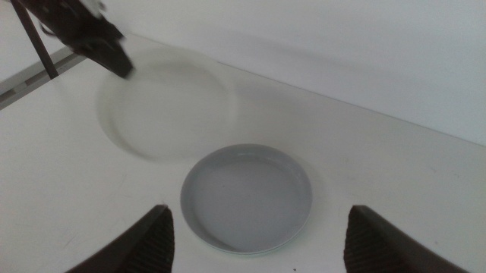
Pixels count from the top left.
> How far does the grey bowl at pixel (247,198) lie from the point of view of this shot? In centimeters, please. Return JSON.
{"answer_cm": 51.0}
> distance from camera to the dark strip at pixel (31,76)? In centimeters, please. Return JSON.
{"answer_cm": 81.0}
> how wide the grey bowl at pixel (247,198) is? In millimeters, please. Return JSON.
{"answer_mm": 189}
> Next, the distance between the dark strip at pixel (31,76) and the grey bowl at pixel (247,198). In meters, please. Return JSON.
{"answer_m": 0.630}
